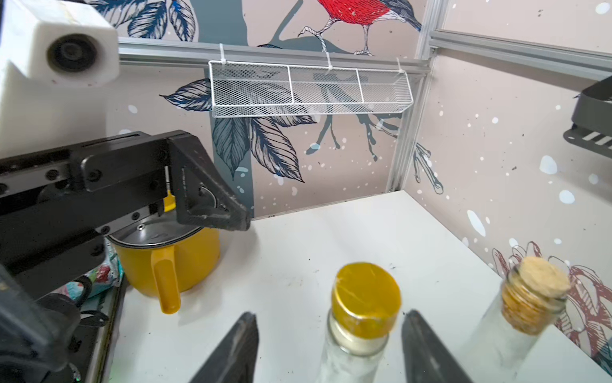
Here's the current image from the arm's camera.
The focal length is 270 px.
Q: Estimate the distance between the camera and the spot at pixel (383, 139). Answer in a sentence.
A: It's 78.0 cm away.
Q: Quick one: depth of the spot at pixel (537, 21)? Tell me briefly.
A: About 44.3 cm from the camera.
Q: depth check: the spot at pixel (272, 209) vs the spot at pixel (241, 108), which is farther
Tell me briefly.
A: Probably the spot at pixel (272, 209).
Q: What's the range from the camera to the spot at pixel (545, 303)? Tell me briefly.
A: 13.6 cm.
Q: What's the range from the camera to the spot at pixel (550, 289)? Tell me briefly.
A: Depth: 13.2 cm.
